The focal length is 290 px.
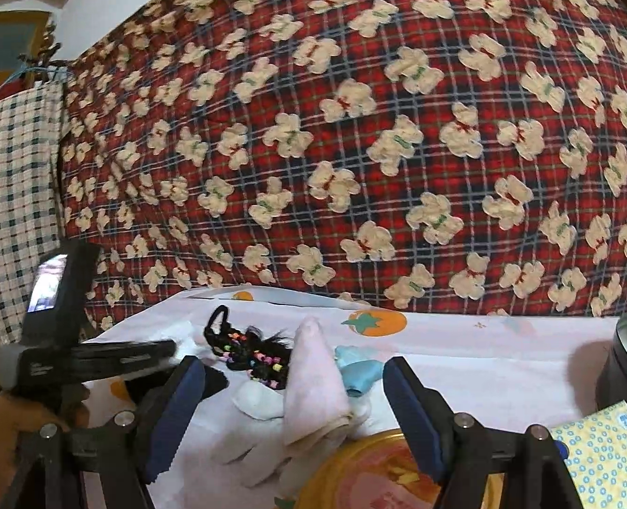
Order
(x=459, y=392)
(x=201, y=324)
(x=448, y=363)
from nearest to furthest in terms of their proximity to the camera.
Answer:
1. (x=459, y=392)
2. (x=448, y=363)
3. (x=201, y=324)

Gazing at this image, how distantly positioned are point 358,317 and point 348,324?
2.7 cm

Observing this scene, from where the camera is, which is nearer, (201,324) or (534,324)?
(534,324)

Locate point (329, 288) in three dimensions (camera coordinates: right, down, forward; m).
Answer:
(0.026, 0.055, 0.459)

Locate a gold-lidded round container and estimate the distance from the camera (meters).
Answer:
(388, 496), 0.098 meters

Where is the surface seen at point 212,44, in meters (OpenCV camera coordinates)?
(-0.178, -0.406, 0.416)

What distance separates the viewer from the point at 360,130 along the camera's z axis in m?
0.367

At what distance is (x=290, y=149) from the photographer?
40.6cm

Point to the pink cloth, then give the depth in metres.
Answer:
(313, 382), 0.178 metres

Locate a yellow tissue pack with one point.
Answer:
[608,458]

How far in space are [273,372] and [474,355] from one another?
23.4cm

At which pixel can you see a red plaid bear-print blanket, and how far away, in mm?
(383, 147), 361 mm

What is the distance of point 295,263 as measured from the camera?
0.461 m

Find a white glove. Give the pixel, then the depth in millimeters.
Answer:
[261,405], 209 millimeters

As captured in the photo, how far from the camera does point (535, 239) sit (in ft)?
1.057

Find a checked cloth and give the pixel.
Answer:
(11, 185)

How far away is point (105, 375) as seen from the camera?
138 mm

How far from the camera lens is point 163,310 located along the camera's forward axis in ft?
1.616

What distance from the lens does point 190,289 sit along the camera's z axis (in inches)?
23.46

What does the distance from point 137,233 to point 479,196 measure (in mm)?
732

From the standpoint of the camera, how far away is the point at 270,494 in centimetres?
14.4

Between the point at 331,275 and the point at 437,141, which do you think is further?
the point at 331,275

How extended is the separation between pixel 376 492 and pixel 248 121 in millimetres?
469
